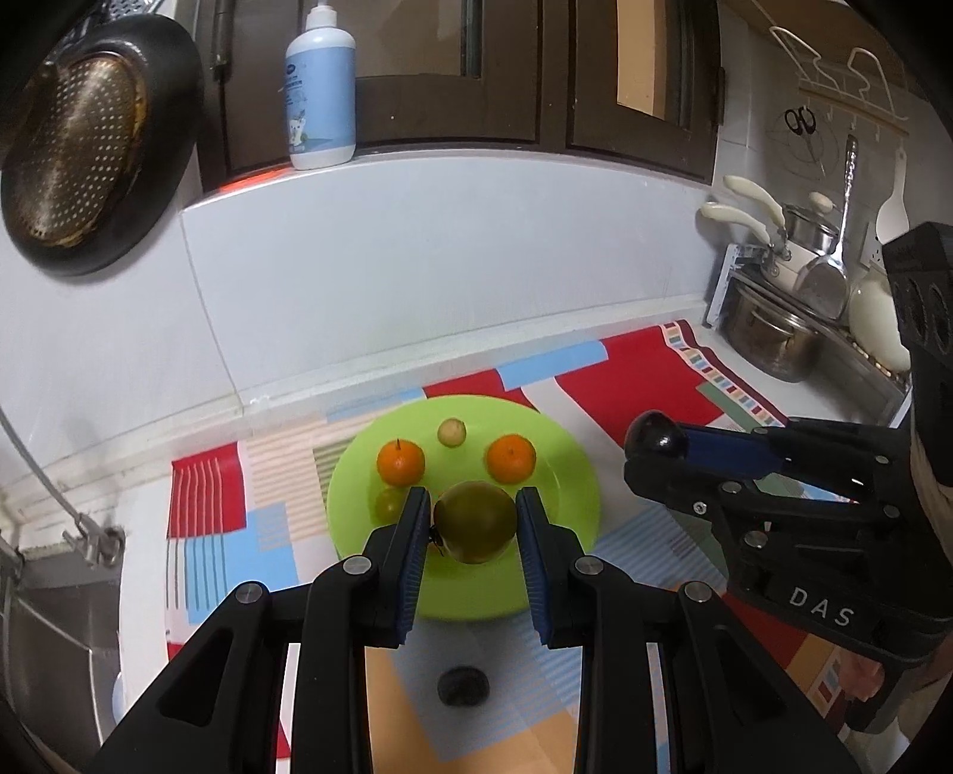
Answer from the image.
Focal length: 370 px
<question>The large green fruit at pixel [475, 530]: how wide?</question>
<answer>2.5 centimeters</answer>
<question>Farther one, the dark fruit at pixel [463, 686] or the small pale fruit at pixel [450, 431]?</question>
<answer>the small pale fruit</answer>
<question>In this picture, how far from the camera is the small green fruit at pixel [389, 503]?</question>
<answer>26.1 centimeters</answer>
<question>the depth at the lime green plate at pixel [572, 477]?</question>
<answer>29.3 centimeters</answer>
